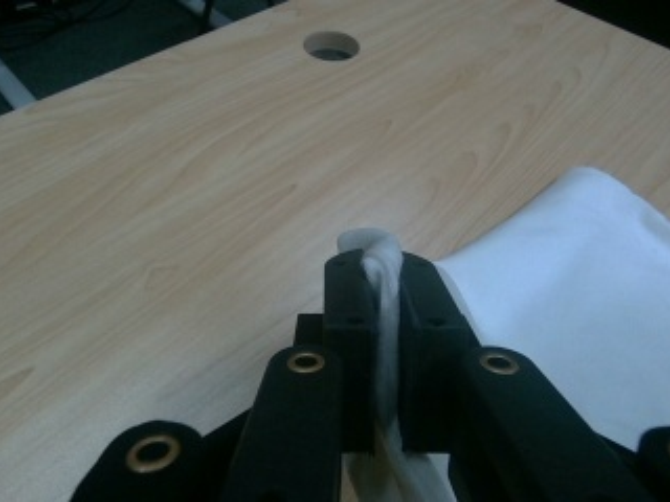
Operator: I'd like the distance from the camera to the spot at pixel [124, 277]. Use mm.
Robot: Maybe 248 mm.
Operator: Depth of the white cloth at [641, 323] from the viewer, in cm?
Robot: Roughly 23.4 cm.
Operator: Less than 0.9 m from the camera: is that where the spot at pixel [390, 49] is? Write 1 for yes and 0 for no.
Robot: 1
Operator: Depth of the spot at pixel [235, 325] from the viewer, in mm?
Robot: I'd estimate 235 mm.
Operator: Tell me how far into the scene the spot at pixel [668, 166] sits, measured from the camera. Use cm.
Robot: Close to 33.4 cm.
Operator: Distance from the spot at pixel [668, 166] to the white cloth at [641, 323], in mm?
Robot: Straight line: 166 mm.
